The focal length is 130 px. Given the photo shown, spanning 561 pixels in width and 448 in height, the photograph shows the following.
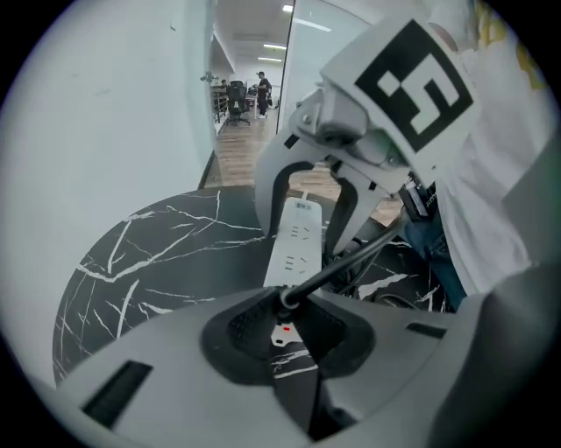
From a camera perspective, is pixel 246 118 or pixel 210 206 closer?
pixel 210 206

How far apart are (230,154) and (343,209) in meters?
2.243

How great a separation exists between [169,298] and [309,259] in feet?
0.543

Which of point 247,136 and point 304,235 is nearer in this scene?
point 304,235

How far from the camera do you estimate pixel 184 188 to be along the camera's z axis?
89.1 cm

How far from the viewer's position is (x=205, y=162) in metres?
1.419

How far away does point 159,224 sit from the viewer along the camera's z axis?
164mm

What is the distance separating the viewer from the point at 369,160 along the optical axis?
72 millimetres

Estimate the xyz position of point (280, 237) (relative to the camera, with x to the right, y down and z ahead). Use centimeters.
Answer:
(0.0, 1.5, 14.5)

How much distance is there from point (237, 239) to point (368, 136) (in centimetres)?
17.2

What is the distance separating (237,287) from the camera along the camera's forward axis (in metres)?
0.133

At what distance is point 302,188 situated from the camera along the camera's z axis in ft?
4.963

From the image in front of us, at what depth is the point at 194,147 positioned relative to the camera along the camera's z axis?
39.91 inches

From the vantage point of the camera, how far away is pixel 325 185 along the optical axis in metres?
1.613

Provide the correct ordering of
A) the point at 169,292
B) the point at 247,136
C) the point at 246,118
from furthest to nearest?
1. the point at 246,118
2. the point at 247,136
3. the point at 169,292

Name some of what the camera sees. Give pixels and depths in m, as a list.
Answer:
- power strip (297, 237): 0.147 m

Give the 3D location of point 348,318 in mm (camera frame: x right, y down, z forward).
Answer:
(33, 47, 54)

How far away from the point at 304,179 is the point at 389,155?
1670mm
